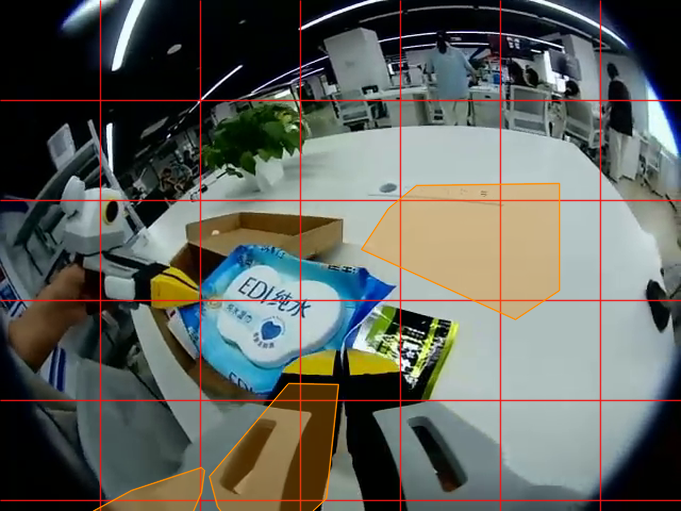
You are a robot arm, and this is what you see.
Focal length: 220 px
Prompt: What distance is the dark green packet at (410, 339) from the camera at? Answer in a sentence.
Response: In this image, the depth of the dark green packet at (410, 339) is roughly 22.9 cm.

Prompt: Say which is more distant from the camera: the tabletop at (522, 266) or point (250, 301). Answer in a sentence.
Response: Of the tabletop at (522, 266) and point (250, 301), the more distant from the viewpoint is the tabletop at (522, 266).

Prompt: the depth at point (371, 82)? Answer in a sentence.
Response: The depth of point (371, 82) is 410.7 cm.

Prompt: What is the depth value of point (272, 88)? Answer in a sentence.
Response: The depth of point (272, 88) is 473.5 cm.

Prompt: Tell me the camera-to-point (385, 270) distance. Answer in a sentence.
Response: The depth of point (385, 270) is 31.5 cm.

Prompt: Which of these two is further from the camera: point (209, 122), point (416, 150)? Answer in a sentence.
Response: Of point (209, 122) and point (416, 150), the one farther from the camera is point (209, 122).

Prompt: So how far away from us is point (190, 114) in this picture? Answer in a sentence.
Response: From the lens, point (190, 114) is about 437.9 cm away.

